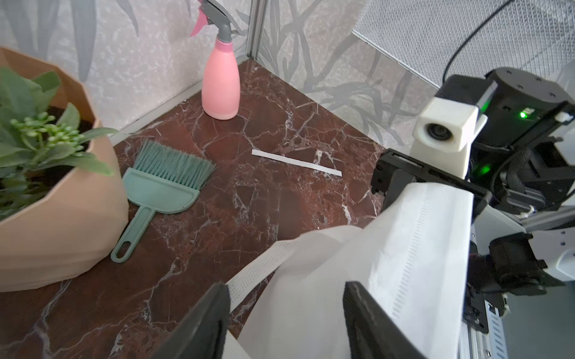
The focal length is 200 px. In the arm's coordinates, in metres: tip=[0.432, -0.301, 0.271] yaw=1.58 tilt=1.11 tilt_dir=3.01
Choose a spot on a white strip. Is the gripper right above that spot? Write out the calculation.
White strip: pixel (296, 161)
Where the gripper would land: (236, 320)
Gap right in the image ≈ 0.096 m
Gap up in the image ≈ 0.298 m
Image right, in the arm's axes = (cos(yaw), sin(yaw)) = (cos(1.58), sin(1.58)) = (-0.009, 1.000)
Image up, in the arm's axes = (-sin(yaw), cos(yaw)) = (-1.000, -0.009)
Move = gap right × image right + gap up × image up = 0.096 × (-0.009, 1.000) + 0.298 × (-1.000, -0.009) = (-0.299, 0.093) m
Goal = tip + move = (0.432, -0.301) + (-0.299, 0.093) = (0.133, -0.208) m
Length of the move = √((-0.299)² + 0.093²) = 0.313 m
Lined up (within 0.02 m)? 0.313 ≥ 0.02, so no
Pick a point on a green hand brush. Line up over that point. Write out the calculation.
Green hand brush: pixel (164, 183)
Where the gripper would land: (236, 320)
Gap right in the image ≈ -0.152 m
Gap up in the image ≈ 0.182 m
Image right, in the arm's axes = (cos(yaw), sin(yaw)) = (cos(1.58), sin(1.58)) = (-0.009, 1.000)
Image up, in the arm's axes = (-sin(yaw), cos(yaw)) = (-1.000, -0.009)
Move = gap right × image right + gap up × image up = -0.152 × (-0.009, 1.000) + 0.182 × (-1.000, -0.009) = (-0.181, -0.154) m
Goal = tip + move = (0.432, -0.301) + (-0.181, -0.154) = (0.251, -0.455) m
Length of the move = √((-0.181)² + (-0.154)²) = 0.238 m
Already lined up (within 0.02 m)? 0.238 ≥ 0.02, so no
